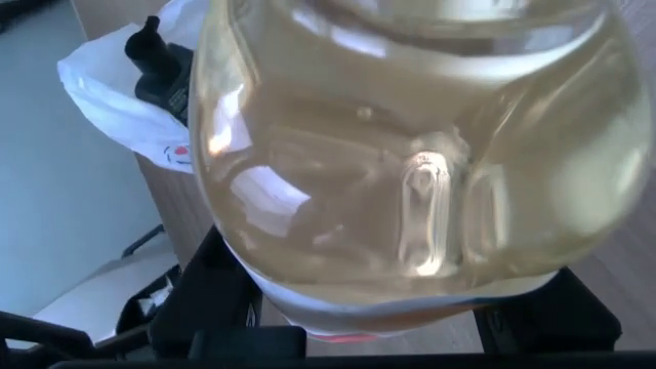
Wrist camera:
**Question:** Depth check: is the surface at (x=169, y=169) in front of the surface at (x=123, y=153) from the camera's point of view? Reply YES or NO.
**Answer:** YES

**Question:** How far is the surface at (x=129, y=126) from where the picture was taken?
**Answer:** ~31.2 cm

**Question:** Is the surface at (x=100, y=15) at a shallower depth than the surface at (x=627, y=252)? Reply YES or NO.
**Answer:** NO

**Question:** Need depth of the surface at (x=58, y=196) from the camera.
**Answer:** ~116.2 cm

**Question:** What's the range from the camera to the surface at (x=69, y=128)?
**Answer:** ~125.9 cm

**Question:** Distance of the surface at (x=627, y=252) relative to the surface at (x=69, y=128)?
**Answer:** ~160.0 cm

